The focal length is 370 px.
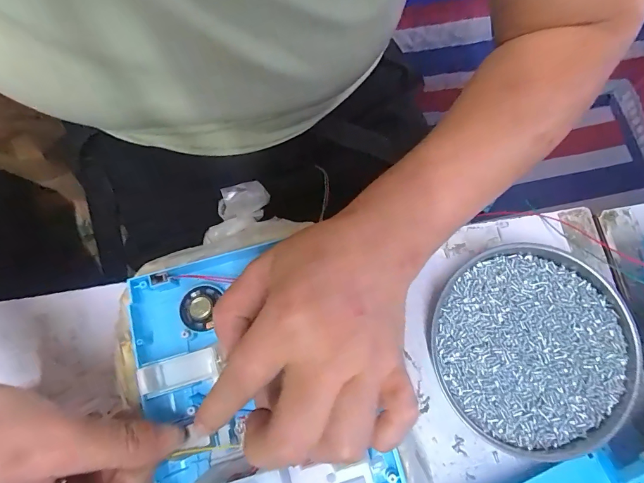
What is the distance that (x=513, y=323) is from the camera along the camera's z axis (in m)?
0.242

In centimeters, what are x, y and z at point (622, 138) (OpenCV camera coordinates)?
(88.8, -30.2, 100.9)

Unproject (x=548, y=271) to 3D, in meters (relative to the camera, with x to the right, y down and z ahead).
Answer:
(0.166, 0.023, 0.250)

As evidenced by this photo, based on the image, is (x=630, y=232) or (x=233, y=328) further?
(x=630, y=232)

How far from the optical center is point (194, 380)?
0.227 metres

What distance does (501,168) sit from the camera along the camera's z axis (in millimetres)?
221

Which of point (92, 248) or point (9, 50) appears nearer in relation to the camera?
point (9, 50)

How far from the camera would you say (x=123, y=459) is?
177mm

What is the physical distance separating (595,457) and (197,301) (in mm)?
273

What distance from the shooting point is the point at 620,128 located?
1.026 m

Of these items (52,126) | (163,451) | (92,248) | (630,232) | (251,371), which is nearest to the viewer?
(251,371)

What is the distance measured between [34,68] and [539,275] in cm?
32.2

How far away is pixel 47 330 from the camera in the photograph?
0.915ft

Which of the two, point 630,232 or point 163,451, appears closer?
point 163,451

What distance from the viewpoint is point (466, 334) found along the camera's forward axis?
9.44 inches

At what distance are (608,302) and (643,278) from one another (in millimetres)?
32

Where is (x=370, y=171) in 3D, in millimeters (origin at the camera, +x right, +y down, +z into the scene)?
(51, -67, 365)

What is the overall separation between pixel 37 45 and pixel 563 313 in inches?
13.26

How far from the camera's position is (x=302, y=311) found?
161 millimetres

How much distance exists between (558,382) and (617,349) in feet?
0.148

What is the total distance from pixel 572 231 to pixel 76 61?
0.329 m

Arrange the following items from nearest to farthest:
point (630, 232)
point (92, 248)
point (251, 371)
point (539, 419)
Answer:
1. point (251, 371)
2. point (539, 419)
3. point (630, 232)
4. point (92, 248)

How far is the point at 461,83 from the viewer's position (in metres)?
0.925
